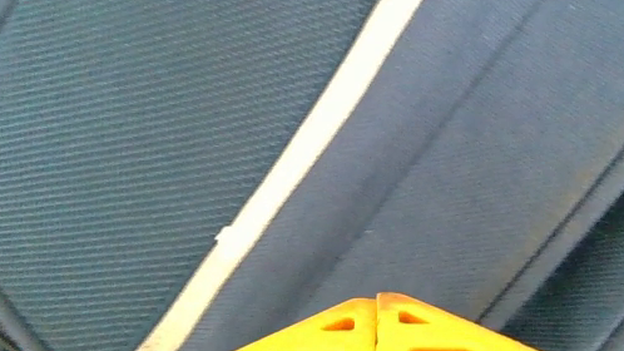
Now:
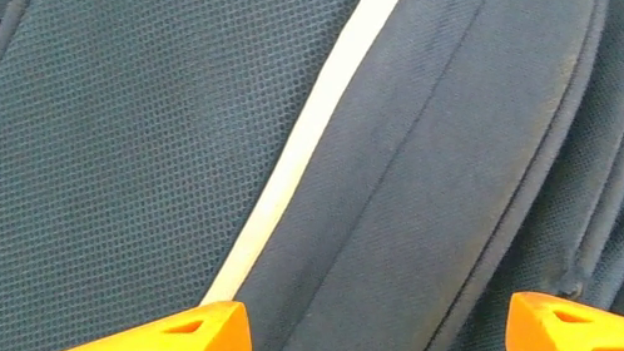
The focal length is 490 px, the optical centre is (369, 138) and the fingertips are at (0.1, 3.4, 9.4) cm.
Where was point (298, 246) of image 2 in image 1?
[366, 150]
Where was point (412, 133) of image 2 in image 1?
[522, 30]
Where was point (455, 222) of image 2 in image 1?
[564, 144]
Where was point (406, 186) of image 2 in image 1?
[506, 93]
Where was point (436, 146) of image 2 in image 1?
[551, 47]
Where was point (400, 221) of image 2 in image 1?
[492, 135]
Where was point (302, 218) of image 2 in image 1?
[374, 118]
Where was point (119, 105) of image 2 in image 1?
out of view
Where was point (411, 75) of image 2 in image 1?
out of view
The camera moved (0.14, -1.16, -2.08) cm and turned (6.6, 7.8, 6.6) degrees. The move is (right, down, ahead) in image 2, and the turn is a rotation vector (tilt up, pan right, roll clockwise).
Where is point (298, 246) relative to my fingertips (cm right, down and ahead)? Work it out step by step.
In image 1: (366, 150)
Lens distortion: small
Corrected for the turn = (366, 150) rotated by (-6.6, -7.8, -6.6) degrees = (303, 211)
Parallax in y = 211 - 246 = -35 px
Pixels from centre = 211 - 138 = 73 px
Depth = (focal length * move down - pixels from centre * move ahead) / parallax = (490 * (-1.16) - 73 * (-2.08)) / (-35) = (-568.4 - (-151.84)) / (-35) = -416.56 / (-35) = 11.9 cm
Right of the camera = (x - centre x) * depth / focal length = (298 - 369) * 11.9 / 490 = -1.7 cm
Down from the camera = (y - centre y) * depth / focal length = (246 - 138) * 11.9 / 490 = 2.6 cm
From the fingertips = (right, down, depth) - fingertips = (-1.7, 2.6, 11.9) - (0.1, 3.4, 9.4) = (-1.8, -0.8, 2.5) cm
Between the fingers? no
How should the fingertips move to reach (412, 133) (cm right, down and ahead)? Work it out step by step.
In image 1: (522, 30)
Lens distortion: small
Corrected for the turn = (522, 30) rotated by (-6.6, -7.8, -6.6) degrees = (440, 78)
Parallax in y = 78 - 133 = -55 px
Pixels from centre = 78 - 138 = -60 px
Depth = (focal length * move down - pixels from centre * move ahead) / parallax = (490 * (-1.16) - (-60) * (-2.08)) / (-55) = (-568.4 - 124.8) / (-55) = -693.2 / (-55) = 12.6 cm
Right of the camera = (x - centre x) * depth / focal length = (412 - 369) * 12.6 / 490 = 1.1 cm
Down from the camera = (y - centre y) * depth / focal length = (133 - 138) * 12.6 / 490 = -0.1 cm
From the fingertips = (right, down, depth) - fingertips = (1.1, -0.1, 12.6) - (0.1, 3.4, 9.4) = (1.0, -3.5, 3.2) cm
Between the fingers? no
